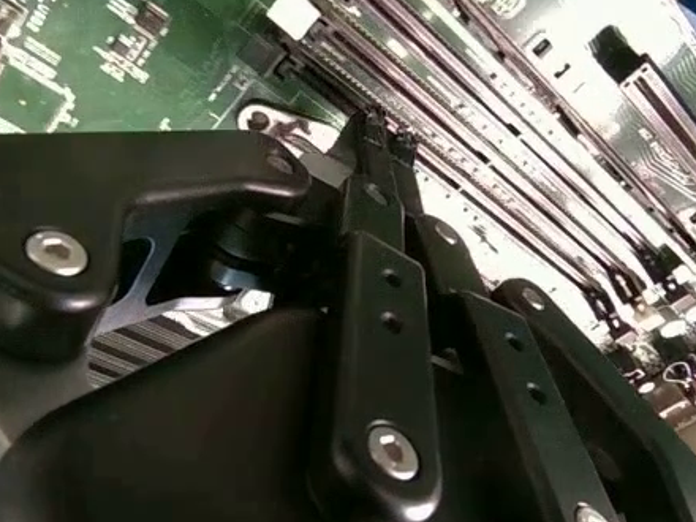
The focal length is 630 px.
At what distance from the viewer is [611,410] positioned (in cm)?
10.7

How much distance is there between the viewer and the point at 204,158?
10.8 centimetres

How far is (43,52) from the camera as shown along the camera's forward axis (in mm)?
136

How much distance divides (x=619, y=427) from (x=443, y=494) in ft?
0.146

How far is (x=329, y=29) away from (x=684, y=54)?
0.295 ft

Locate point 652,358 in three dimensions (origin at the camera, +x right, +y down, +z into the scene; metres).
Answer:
(0.114, 0.037, 0.237)

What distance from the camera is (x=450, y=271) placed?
0.120 metres

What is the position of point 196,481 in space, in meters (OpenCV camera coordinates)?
(-0.015, 0.022, 0.062)

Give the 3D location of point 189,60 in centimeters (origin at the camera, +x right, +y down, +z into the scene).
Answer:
(-3.6, -4.5, 14.2)

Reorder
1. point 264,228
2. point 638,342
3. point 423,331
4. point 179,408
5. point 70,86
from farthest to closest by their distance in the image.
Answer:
point 638,342 → point 70,86 → point 264,228 → point 423,331 → point 179,408

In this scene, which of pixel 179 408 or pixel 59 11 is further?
pixel 59 11

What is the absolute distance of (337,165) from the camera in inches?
5.56

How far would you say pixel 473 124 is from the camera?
161mm

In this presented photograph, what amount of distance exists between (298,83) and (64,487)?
11.3cm

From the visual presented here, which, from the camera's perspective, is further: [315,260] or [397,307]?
[315,260]

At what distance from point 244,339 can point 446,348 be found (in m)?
0.040

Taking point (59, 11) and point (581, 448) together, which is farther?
point (59, 11)

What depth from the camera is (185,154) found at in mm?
106

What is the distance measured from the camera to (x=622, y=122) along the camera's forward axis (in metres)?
0.170

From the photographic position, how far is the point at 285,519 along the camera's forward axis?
6.3 cm

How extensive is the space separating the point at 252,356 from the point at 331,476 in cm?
2.1

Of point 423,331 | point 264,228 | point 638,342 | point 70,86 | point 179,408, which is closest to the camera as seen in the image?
point 179,408
